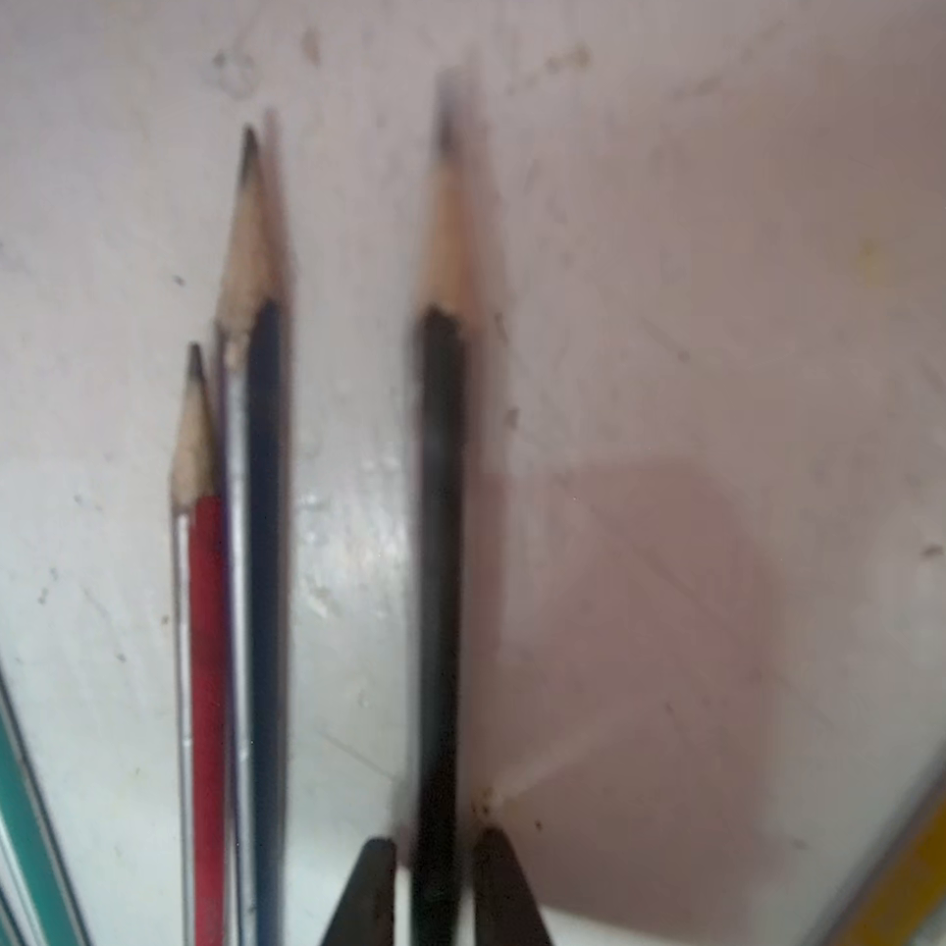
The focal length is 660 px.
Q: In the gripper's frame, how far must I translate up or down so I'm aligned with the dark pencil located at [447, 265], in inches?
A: up 3.0 in
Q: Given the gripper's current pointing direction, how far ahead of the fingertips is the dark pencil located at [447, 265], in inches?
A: 0.3 in
